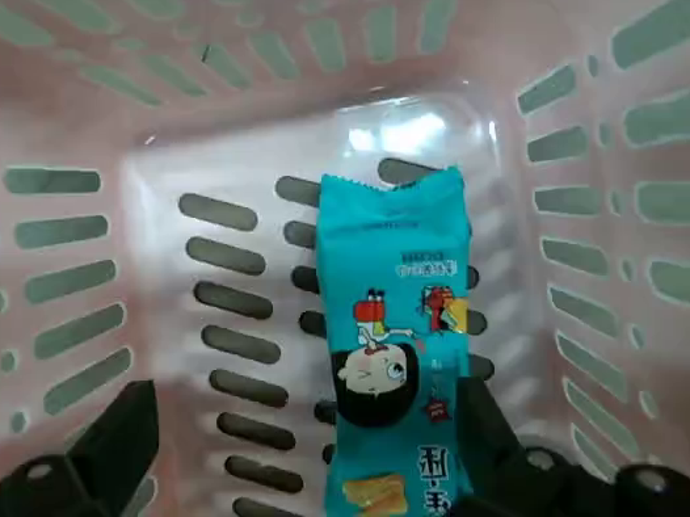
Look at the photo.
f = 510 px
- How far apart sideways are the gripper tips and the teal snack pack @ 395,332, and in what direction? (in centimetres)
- Laterally, the teal snack pack @ 395,332 lies away from the gripper tips by 2.7 centimetres right.
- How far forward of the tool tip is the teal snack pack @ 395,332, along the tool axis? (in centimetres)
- The axial distance from the jaws to the teal snack pack @ 395,332 is 1.1 centimetres.
